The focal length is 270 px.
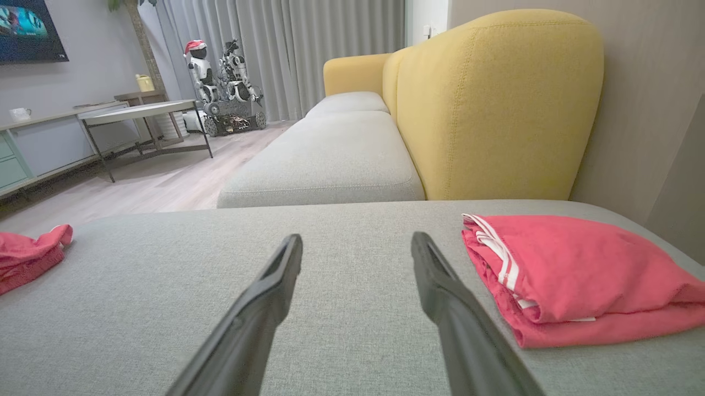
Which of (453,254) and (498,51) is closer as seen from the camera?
(453,254)

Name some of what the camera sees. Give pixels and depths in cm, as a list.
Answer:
- folded garment (572, 270): 26.2 cm

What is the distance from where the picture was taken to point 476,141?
1.828ft

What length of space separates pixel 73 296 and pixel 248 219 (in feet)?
0.802

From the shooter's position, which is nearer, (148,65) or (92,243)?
(92,243)

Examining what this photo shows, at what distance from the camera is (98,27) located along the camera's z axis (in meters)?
2.422

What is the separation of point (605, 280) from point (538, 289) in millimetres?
72

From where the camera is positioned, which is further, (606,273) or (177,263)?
(177,263)

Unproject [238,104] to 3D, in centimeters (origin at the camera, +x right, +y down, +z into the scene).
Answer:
(-137.9, -140.0, 323.9)

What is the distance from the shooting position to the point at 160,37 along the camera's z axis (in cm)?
324.3

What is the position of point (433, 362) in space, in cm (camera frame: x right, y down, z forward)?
(6.7, 11.9, 22.5)

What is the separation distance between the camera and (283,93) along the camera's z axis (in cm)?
365.1

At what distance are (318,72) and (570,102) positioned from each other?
356.9 cm

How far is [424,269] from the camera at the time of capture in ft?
0.291

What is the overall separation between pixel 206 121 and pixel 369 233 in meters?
3.472

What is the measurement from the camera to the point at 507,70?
0.491m

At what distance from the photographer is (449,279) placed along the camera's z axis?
0.271 ft

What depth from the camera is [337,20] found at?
3.226 metres
